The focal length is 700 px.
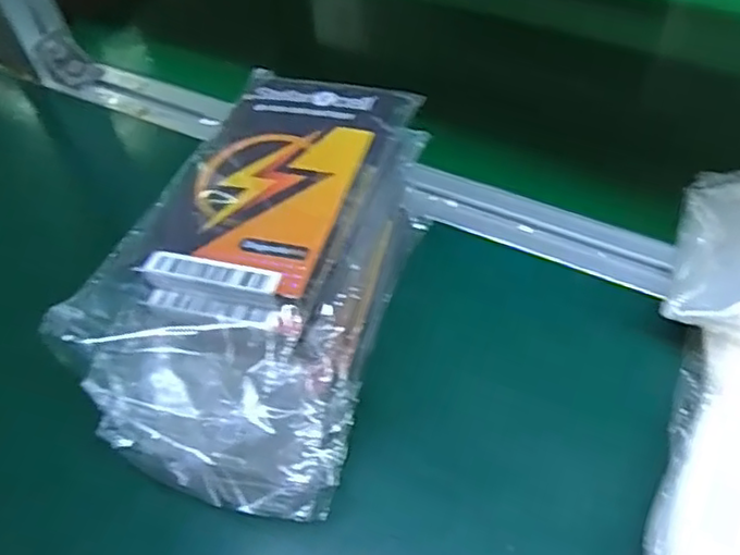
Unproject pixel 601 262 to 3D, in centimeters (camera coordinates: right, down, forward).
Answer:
(14.0, -0.9, 42.1)

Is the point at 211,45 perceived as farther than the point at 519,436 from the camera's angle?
Yes

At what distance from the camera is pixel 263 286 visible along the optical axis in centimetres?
29.1

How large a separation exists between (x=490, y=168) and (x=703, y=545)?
88.0 cm

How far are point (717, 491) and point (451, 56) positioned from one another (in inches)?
32.89

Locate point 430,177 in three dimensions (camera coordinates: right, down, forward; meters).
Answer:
(0.038, -0.062, 0.438)

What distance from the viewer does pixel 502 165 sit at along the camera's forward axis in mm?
1140

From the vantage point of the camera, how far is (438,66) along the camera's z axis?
104.9 cm

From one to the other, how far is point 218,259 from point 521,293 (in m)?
0.17

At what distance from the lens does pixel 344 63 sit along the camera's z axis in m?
0.98

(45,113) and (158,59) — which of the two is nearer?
(45,113)

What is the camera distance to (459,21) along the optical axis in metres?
1.01

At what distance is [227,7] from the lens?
86.2 centimetres

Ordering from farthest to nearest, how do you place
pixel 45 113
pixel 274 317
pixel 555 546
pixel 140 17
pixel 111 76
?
pixel 140 17 → pixel 45 113 → pixel 111 76 → pixel 555 546 → pixel 274 317

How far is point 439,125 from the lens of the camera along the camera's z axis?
3.603 ft

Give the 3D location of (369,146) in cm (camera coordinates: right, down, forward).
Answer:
(0.0, -6.3, 33.6)

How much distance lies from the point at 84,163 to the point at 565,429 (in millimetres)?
564

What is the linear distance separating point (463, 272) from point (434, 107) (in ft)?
2.44

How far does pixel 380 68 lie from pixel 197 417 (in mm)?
800

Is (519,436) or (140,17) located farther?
(140,17)

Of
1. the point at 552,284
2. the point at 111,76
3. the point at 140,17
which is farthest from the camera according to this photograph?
the point at 140,17

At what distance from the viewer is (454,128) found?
3.648ft

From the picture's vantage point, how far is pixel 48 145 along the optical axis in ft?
2.22
